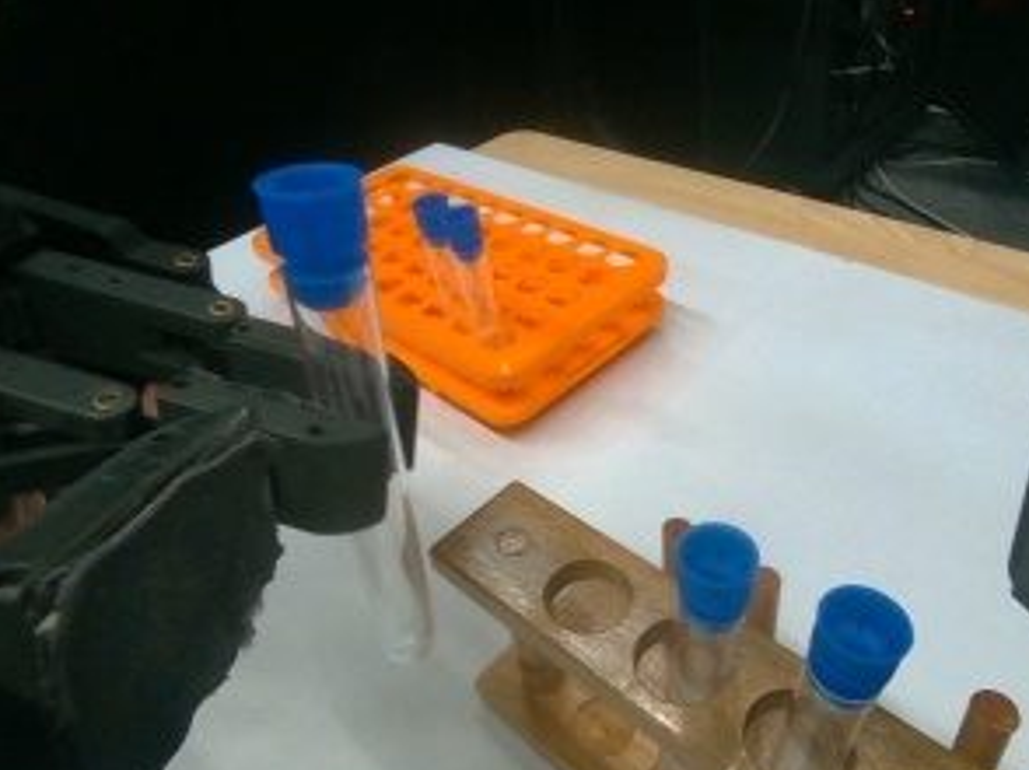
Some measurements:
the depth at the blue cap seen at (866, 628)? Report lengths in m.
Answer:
0.139 metres
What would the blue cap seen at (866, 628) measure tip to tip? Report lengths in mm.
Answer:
21 millimetres
